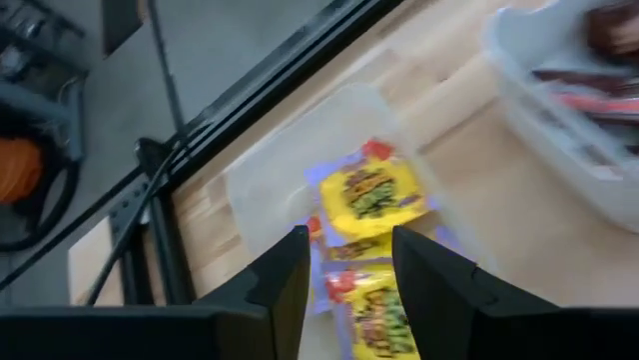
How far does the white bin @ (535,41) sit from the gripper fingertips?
0.186 metres.
